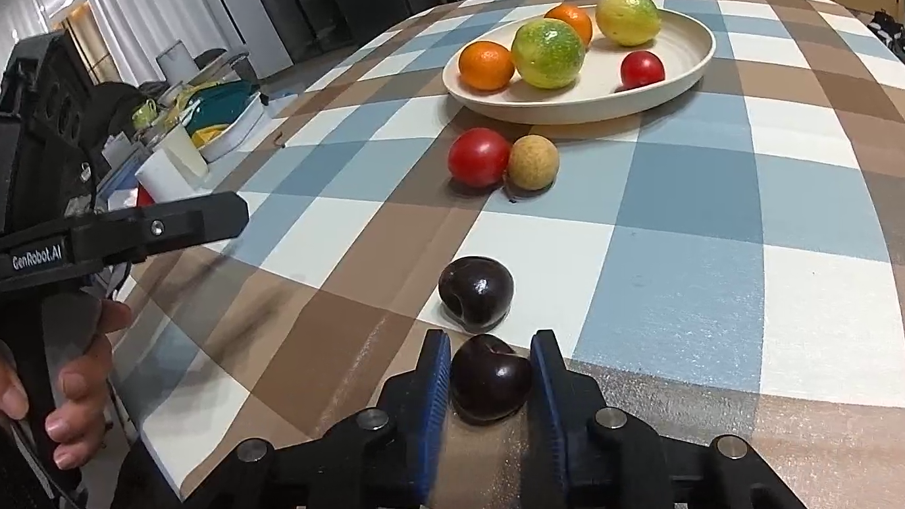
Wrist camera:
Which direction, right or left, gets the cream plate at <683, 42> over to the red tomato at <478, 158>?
Left.
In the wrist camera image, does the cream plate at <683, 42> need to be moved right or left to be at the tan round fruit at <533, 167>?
Left.
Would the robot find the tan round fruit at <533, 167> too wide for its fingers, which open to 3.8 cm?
No.
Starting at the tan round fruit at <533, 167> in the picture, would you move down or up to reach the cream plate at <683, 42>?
Up.
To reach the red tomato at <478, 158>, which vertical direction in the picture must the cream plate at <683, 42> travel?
Down.
